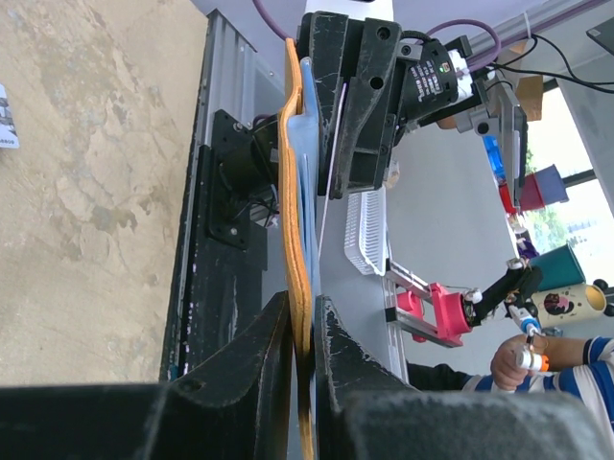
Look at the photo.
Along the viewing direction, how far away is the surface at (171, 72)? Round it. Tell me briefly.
Measured from the camera, the surface at (171, 72) is 54 cm away.
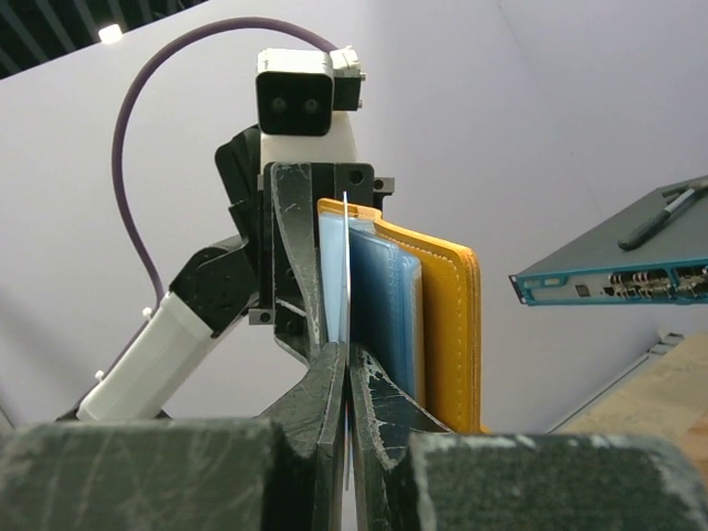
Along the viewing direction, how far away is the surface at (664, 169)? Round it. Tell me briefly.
Measured from the camera, the surface at (664, 169) is 74 cm away.
